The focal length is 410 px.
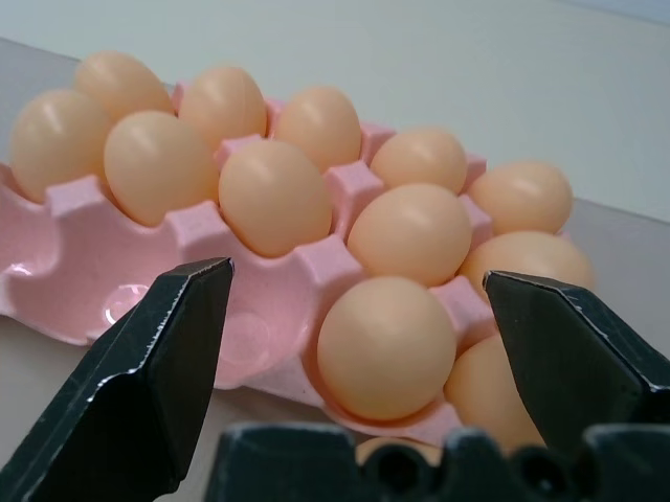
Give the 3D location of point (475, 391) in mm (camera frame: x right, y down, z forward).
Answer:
(41, 40, 116)

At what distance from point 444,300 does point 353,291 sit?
3.5 cm

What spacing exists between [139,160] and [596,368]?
147 millimetres

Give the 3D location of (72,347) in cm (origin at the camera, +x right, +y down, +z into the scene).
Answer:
(-9.3, 3.5, 14.8)

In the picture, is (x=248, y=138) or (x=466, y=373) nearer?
(x=466, y=373)

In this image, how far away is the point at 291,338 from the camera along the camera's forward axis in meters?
0.131

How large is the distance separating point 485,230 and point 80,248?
15.0cm

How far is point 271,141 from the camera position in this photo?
6.14 inches

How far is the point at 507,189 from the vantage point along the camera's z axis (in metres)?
0.170

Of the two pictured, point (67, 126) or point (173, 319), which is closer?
point (173, 319)

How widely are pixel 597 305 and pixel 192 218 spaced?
0.121m

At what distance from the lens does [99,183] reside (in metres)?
0.154

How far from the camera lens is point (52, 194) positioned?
0.146m

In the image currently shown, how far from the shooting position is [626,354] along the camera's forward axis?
0.061 metres

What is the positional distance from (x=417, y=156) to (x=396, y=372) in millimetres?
97

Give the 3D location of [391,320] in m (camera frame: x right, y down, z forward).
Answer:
(0.017, 0.019, 0.112)

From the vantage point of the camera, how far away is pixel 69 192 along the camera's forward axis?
0.147 m

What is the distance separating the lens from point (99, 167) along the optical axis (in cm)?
16.2

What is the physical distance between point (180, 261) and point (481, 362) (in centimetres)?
10.1

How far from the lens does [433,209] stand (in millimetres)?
145

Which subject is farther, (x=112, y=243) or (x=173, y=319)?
(x=112, y=243)

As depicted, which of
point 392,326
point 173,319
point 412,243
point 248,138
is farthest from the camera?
point 248,138

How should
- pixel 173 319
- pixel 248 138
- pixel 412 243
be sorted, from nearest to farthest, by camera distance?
pixel 173 319 < pixel 412 243 < pixel 248 138
